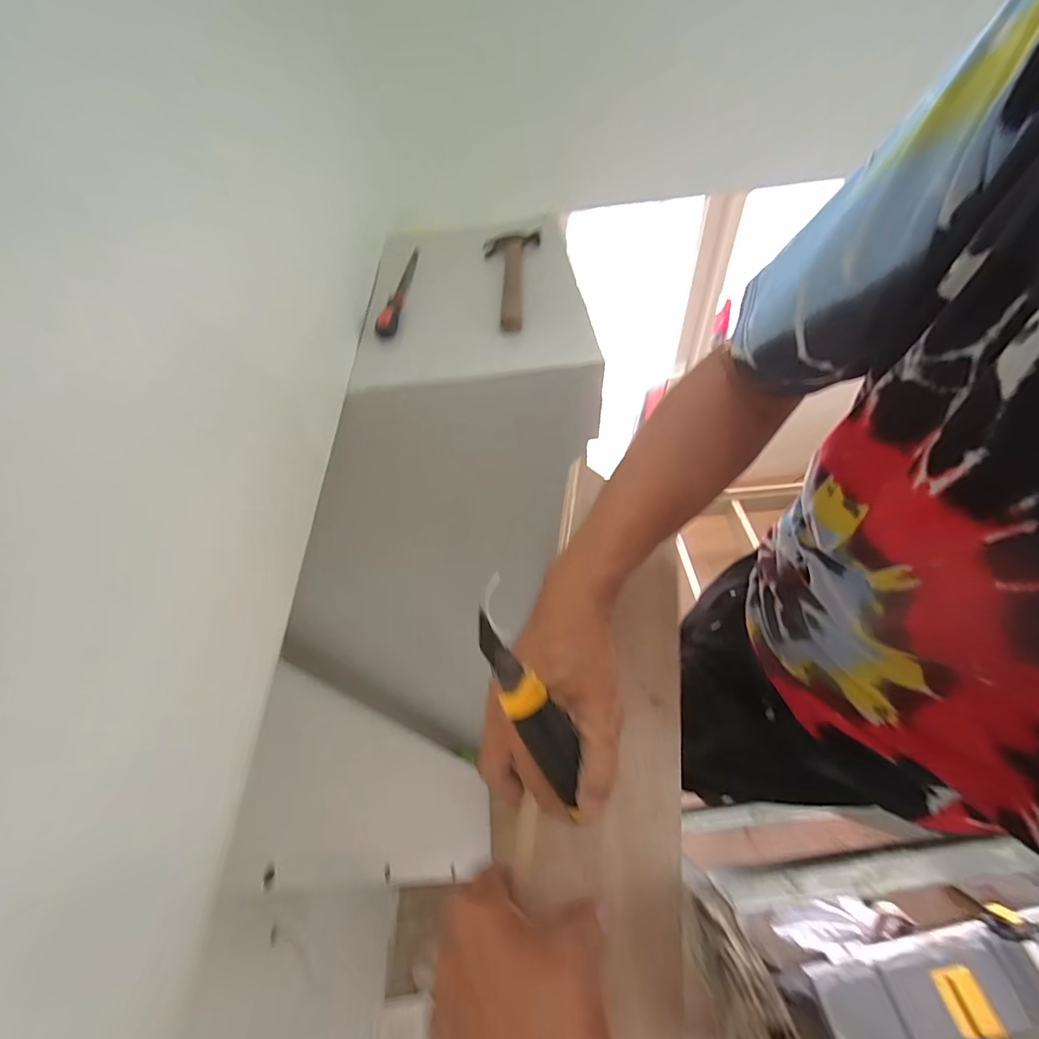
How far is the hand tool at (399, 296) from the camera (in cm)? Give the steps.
Edge pixels: (415, 247), (388, 340)
Real size across the line of sight ≈ 16.1 cm
Size in the image = √((415 − 388)² + (340 − 247)²) = 97 px
Focal length ≈ 450 px
Depth = focal length × real size / size in the image = 450 × 16.1 / 97 = 74.7 cm
